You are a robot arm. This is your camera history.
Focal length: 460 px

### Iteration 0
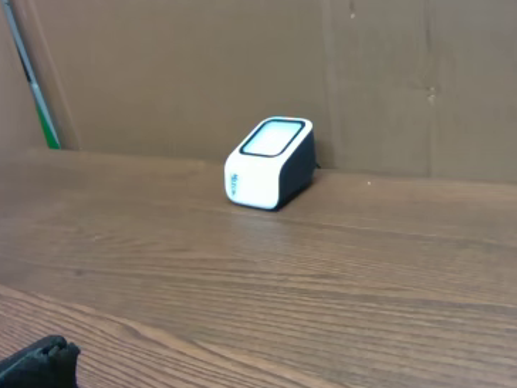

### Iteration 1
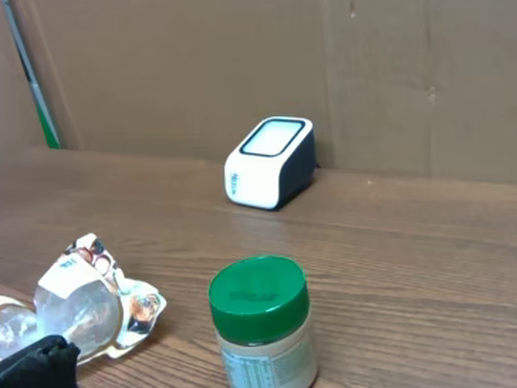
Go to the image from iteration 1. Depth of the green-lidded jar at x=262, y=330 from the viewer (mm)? Its depth is about 287 millimetres.
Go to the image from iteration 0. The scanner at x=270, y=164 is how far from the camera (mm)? Roughly 584 millimetres from the viewpoint.
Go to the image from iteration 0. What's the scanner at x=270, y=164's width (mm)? It measures about 123 millimetres.
